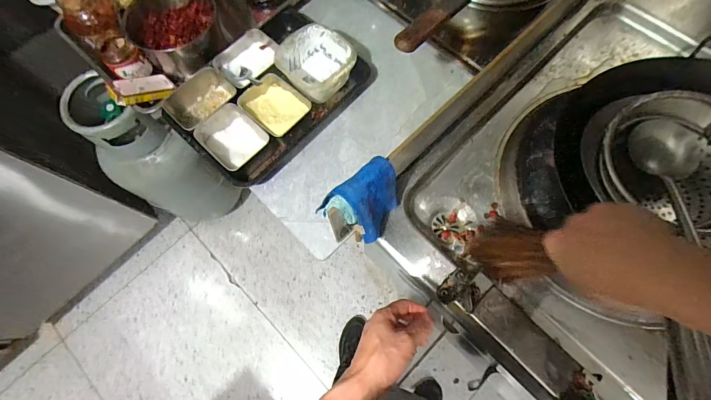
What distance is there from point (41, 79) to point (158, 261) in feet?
2.44

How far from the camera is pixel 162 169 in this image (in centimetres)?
101.8

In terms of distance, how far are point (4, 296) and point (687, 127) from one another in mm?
1867

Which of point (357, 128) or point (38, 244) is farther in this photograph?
point (38, 244)

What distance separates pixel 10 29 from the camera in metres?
1.02

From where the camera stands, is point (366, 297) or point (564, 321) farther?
point (366, 297)

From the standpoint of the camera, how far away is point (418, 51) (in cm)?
80.7

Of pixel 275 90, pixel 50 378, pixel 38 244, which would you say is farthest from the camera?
pixel 50 378

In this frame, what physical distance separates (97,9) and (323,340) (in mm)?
1178

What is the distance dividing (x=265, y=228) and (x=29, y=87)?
877mm

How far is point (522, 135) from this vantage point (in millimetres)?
645

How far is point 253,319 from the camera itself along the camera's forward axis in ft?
4.27

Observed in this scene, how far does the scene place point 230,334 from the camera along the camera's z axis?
50.72 inches

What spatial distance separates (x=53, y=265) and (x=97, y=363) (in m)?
0.39

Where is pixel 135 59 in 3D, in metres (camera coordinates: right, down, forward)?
(-0.478, -0.306, 0.748)

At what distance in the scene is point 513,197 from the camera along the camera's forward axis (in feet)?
2.05

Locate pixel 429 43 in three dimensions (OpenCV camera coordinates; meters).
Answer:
(0.174, -0.368, 0.810)

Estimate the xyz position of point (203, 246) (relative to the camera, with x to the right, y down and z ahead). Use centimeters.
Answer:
(-63.0, 19.1, 142.2)

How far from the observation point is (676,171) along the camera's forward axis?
22.66 inches

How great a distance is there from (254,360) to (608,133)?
4.154ft

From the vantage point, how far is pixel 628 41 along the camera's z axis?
72.7cm

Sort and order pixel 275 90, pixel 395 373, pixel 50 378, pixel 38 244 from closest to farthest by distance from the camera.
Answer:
pixel 395 373 < pixel 275 90 < pixel 38 244 < pixel 50 378

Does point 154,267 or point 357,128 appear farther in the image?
point 154,267
